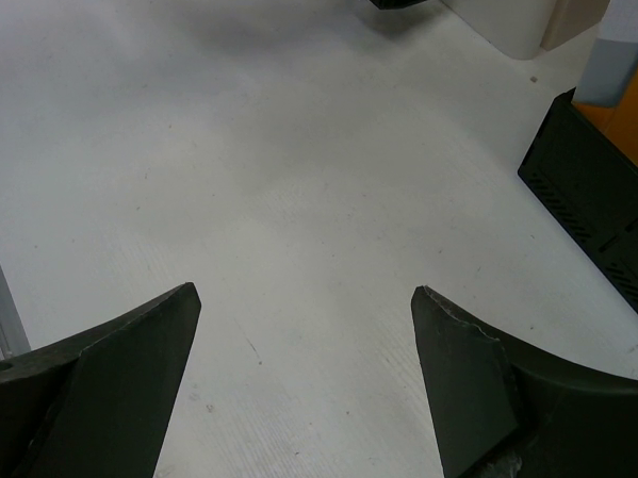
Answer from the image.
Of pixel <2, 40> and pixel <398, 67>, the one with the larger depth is pixel <2, 40>.
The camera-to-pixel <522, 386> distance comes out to 69 mm.
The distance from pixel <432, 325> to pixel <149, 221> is 309 mm.
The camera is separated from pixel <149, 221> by 369 mm.
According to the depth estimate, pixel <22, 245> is 382 mm from the camera.
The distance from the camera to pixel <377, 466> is 266 mm.
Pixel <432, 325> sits 124 mm from the camera.
